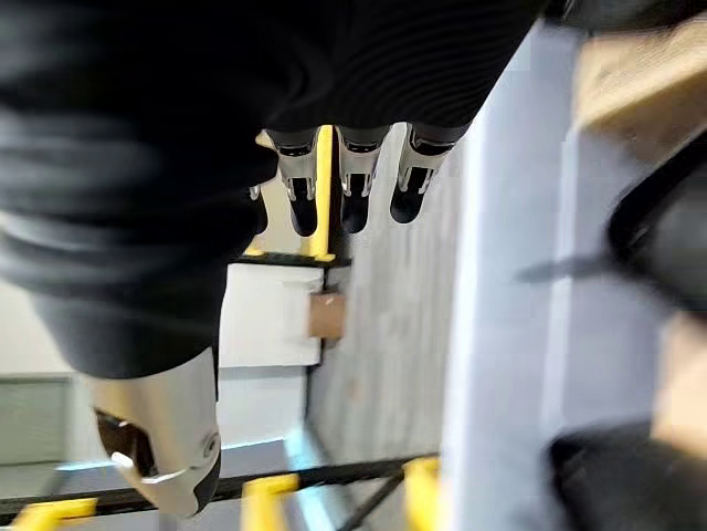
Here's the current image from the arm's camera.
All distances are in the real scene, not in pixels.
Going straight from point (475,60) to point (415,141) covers 5 cm.
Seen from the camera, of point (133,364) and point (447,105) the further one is point (447,105).
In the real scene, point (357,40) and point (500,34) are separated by 3 cm, point to point.
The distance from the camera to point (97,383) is 7 cm.
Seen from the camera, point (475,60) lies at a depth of 7 cm.
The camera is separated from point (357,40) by 6 cm.
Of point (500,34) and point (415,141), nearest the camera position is point (500,34).
